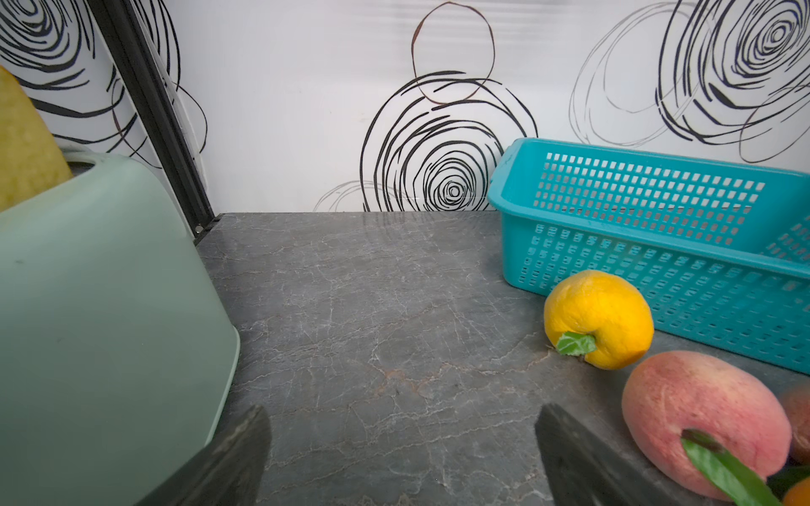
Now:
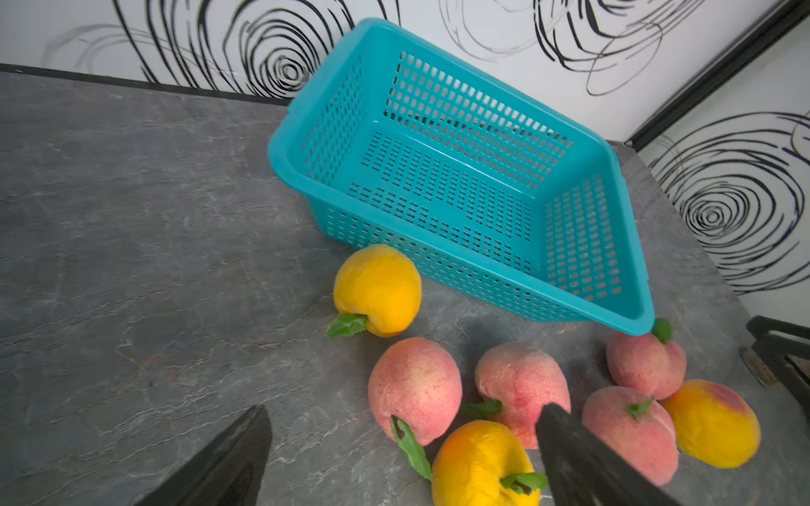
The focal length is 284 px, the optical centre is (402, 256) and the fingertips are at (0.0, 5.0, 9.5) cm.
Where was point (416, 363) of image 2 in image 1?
[695, 361]
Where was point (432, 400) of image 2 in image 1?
[746, 399]
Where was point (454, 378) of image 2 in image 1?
[761, 385]
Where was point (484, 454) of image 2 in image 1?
out of view
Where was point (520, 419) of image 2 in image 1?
out of view
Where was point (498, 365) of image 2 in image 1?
out of view
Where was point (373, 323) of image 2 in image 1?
[605, 342]
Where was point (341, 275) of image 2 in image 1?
[554, 297]
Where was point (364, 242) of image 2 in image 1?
[561, 278]
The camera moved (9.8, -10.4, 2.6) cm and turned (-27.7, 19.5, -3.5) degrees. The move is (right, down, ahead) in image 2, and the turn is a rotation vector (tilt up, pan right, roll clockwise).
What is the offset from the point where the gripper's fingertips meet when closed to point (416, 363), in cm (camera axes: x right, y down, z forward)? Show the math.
Match in image 1: (695, 361)
Lens distortion: small
Corrected for the turn = (695, 361) rotated by (27.7, -19.5, 3.5) degrees = (532, 222)
Parallax in y = 222 - 363 = -141 px
Pixels from centre = 222 - 256 = -34 px
Depth = (focal length * move down - pixels from centre * move ahead) / parallax = (284 * (-10.4) - (-34) * 2.6) / (-141) = (-2953.6 - (-88.4)) / (-141) = -2865.2 / (-141) = 20.3 cm
Right of the camera ≈ 1.0 cm
Down from the camera ≈ 7.2 cm
Offset = (right, down, depth) - fingertips = (1.0, 7.2, 20.3) - (0.0, 5.0, 9.5) = (1.0, 2.2, 10.8) cm
Would the fingertips close on that exact spot? no
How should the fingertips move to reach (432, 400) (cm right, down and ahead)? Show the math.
Match in image 1: (746, 399)
Lens distortion: small
Corrected for the turn = (746, 399) rotated by (27.7, -19.5, 3.5) degrees = (551, 247)
Parallax in y = 247 - 400 = -153 px
Pixels from centre = 247 - 256 = -9 px
Depth = (focal length * move down - pixels from centre * move ahead) / parallax = (284 * (-10.4) - (-9) * 2.6) / (-153) = (-2953.6 - (-23.4)) / (-153) = -2930.2 / (-153) = 19.2 cm
Right of the camera ≈ 2.0 cm
Down from the camera ≈ 9.2 cm
Offset = (right, down, depth) - fingertips = (2.0, 9.2, 19.2) - (0.0, 5.0, 9.5) = (2.0, 4.2, 9.7) cm
Would the fingertips close on that exact spot? no
